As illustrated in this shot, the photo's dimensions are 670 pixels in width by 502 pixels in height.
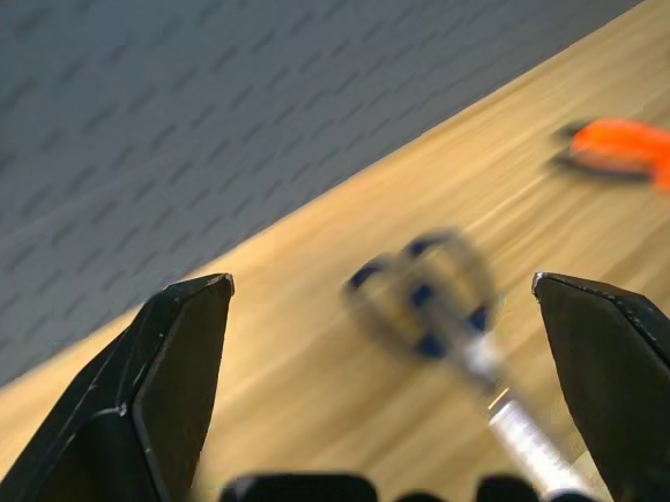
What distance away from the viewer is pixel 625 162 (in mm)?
323

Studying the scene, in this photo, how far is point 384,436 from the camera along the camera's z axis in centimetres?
24.5

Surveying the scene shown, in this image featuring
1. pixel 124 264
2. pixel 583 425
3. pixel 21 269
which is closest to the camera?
pixel 583 425

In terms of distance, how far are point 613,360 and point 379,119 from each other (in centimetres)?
29.0

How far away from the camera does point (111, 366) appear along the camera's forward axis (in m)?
0.067

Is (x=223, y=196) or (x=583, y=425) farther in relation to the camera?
(x=223, y=196)

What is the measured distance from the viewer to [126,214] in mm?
273

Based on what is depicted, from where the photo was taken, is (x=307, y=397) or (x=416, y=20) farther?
(x=416, y=20)

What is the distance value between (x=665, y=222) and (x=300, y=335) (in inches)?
9.81

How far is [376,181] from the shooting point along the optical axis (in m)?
0.355

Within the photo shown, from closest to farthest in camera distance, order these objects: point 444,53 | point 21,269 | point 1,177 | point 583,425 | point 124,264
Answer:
point 583,425 → point 1,177 → point 21,269 → point 124,264 → point 444,53

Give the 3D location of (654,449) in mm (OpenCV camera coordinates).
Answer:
(48, 30, 67)

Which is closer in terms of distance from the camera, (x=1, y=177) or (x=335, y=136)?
(x=1, y=177)

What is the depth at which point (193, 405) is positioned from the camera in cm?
8.0

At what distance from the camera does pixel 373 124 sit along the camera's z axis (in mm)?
340

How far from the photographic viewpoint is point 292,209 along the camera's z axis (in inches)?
13.77

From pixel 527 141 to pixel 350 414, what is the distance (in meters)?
0.248

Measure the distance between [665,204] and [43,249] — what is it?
389 mm

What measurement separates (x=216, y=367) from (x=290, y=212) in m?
0.262

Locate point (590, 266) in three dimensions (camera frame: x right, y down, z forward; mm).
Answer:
(161, 10, 281)

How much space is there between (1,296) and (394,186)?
0.856ft

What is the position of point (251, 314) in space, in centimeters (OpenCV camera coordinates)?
(-5.5, 4.2, 30.1)

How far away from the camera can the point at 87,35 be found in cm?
20.2
